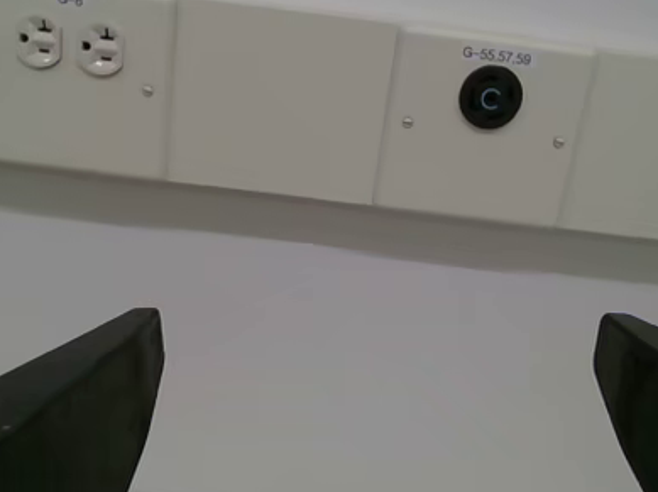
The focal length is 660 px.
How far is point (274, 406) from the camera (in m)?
0.565
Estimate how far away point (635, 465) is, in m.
0.095
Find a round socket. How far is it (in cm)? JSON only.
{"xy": [491, 93], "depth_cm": 43.0}
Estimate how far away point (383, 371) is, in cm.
55.5
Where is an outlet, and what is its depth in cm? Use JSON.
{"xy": [36, 31], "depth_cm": 41.5}
